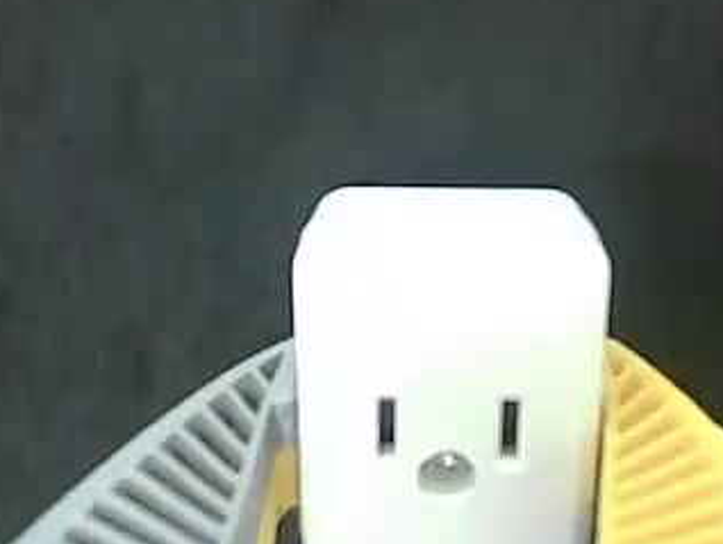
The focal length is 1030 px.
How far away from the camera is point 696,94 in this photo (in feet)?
0.339

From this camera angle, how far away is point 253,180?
4.22 inches

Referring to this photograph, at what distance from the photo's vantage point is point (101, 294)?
0.369ft

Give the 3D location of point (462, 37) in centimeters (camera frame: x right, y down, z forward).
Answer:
(1.0, -2.3, 10.2)

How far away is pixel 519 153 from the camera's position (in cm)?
10.6

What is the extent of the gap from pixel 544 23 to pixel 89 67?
1.79 inches

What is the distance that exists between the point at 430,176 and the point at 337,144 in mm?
10

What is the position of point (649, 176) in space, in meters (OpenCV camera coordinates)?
(0.030, -0.010, 0.107)

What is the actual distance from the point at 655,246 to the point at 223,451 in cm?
5.0

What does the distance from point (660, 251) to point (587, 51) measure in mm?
23

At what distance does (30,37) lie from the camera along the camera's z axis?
0.103 m

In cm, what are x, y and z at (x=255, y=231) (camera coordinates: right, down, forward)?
(-1.1, -0.4, 10.8)

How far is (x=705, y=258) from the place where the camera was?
4.31 inches

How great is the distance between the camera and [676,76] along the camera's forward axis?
10.3 cm

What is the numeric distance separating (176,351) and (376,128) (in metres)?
0.033

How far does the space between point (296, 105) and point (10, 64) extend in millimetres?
29

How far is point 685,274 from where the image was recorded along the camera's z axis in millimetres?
110

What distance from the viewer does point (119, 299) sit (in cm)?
11.2
